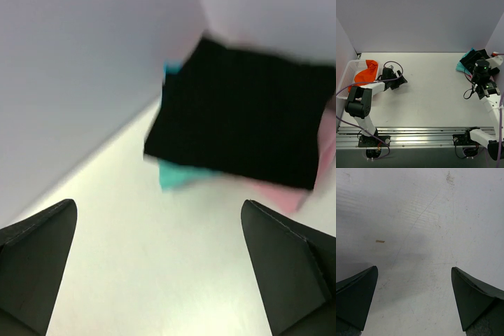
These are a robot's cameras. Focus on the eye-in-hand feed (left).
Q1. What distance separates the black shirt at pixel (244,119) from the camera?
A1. 41.7 cm

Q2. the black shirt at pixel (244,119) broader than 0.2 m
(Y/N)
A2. Y

